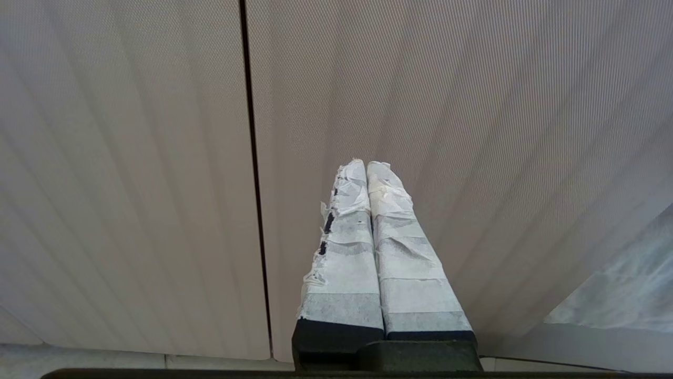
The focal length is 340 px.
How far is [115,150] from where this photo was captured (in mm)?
301

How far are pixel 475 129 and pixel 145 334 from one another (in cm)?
59.6

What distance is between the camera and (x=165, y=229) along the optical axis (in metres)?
0.37

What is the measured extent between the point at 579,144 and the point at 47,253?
1.926 ft

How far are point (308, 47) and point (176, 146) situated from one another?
0.15 meters

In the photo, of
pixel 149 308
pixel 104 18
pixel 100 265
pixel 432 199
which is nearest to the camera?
pixel 104 18

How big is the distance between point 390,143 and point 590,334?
531 mm

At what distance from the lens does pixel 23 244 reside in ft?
1.31

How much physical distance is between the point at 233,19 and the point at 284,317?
41.4 cm

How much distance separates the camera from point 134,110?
0.897 ft

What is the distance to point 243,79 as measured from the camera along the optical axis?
0.26 meters

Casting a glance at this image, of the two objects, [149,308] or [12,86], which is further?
[149,308]

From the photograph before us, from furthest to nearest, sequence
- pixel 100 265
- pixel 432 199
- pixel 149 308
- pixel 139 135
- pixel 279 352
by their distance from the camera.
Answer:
pixel 279 352, pixel 149 308, pixel 100 265, pixel 432 199, pixel 139 135

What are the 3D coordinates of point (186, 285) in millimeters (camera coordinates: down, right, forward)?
(122, -200, 449)

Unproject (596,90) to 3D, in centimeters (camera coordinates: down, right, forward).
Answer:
(-7.9, 19.9, 26.0)

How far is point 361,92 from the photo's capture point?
26.3cm

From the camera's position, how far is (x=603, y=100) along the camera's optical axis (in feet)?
0.87

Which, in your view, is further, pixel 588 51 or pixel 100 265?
pixel 100 265

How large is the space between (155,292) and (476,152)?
44.2 cm

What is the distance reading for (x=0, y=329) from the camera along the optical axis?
0.57m

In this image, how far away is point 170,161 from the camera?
12.12 inches

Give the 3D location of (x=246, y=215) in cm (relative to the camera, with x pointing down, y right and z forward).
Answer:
(2.3, -9.5, 35.5)
